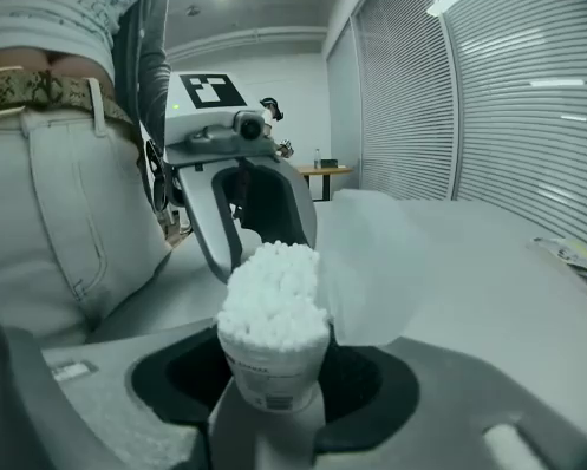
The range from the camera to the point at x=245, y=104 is 13.8 cm.
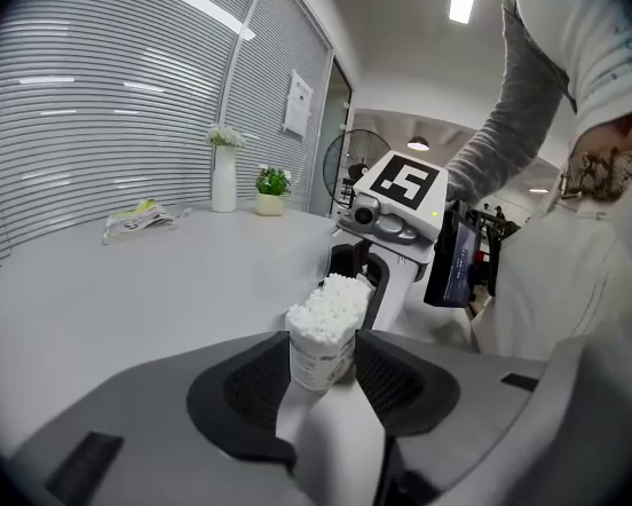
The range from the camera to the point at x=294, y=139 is 130.2 cm.
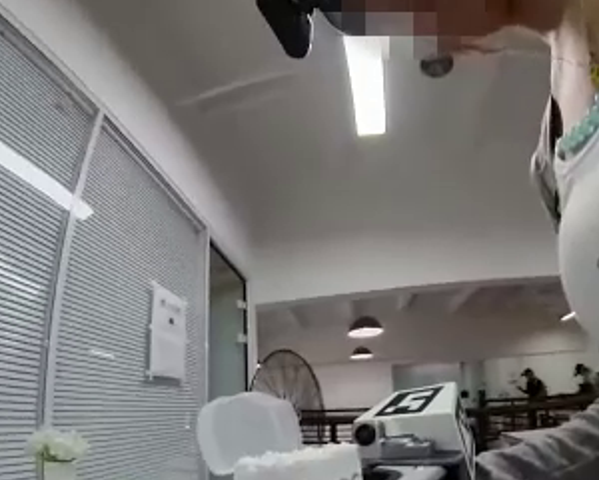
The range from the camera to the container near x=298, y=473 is 10.4 cm.
